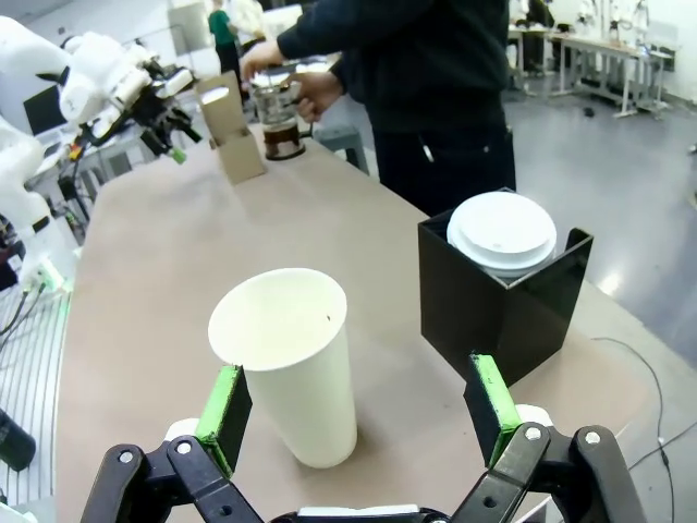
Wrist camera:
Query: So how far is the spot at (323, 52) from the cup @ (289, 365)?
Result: Looks like 61.2 cm.
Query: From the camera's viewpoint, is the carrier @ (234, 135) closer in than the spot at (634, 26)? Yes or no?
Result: Yes.
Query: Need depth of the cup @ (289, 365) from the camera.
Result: Close to 20.9 cm.
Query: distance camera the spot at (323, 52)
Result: Looks like 63.5 cm.
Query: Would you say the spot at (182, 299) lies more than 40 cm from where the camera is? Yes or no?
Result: Yes.
